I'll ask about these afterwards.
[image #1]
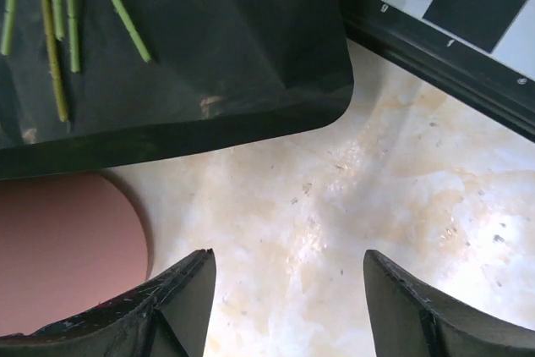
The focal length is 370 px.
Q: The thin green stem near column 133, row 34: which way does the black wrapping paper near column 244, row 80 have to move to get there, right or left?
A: Left.
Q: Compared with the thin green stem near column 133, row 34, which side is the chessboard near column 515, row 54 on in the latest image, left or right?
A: Right.
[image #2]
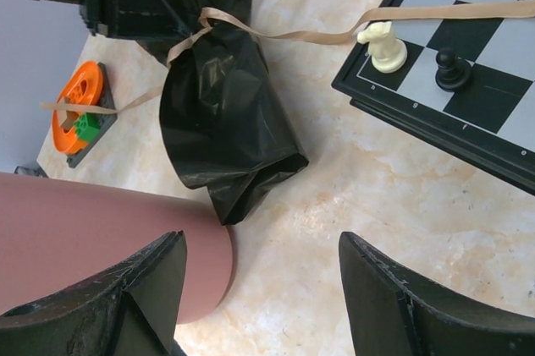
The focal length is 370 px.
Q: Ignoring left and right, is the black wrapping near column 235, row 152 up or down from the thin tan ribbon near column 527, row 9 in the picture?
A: Down.
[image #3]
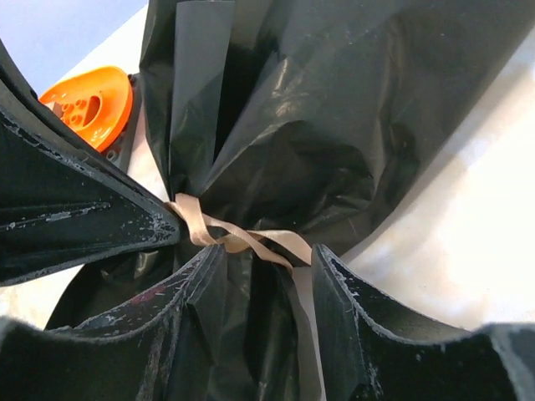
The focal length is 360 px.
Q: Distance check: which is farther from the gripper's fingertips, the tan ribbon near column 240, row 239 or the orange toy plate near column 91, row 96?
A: The orange toy plate.
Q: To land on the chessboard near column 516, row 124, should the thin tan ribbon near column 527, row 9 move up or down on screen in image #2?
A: Down.
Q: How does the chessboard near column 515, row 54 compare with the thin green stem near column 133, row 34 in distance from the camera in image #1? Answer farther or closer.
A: Closer.
